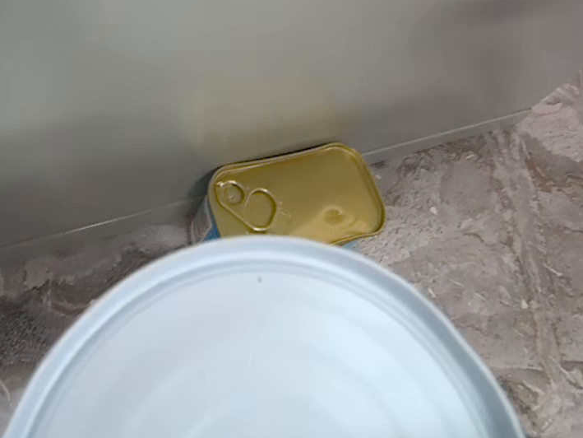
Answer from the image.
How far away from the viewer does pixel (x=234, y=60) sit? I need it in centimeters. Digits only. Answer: 20
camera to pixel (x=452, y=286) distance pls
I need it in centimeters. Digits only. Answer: 38
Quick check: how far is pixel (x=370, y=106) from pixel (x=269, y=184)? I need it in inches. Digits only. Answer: 3
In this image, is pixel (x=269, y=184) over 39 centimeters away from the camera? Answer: no
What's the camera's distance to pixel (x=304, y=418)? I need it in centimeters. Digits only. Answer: 8
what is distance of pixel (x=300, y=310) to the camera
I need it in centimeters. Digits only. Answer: 9
